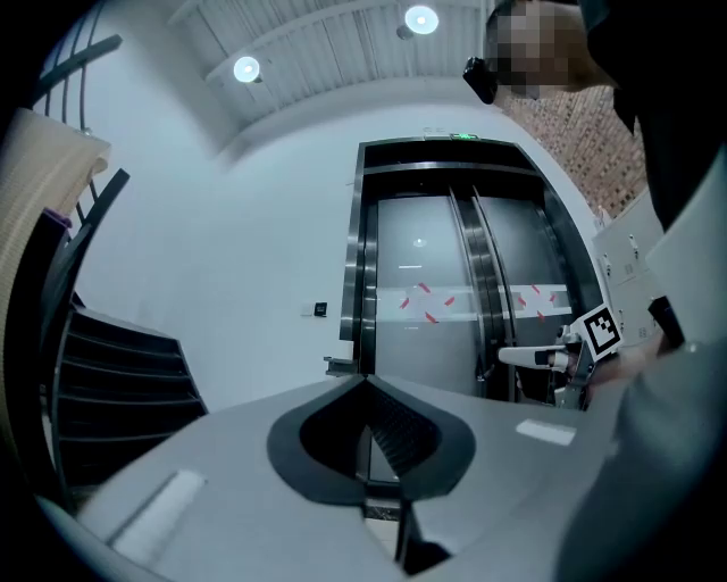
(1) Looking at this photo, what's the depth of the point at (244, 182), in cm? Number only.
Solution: 206.9
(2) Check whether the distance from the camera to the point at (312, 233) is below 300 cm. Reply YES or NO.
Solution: YES
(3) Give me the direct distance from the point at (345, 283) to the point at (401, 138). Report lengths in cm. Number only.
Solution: 184.1
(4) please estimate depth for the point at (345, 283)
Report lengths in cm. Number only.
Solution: 106.6
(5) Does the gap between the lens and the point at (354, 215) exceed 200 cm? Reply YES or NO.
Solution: NO
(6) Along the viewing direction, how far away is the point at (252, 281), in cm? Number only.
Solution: 130.0
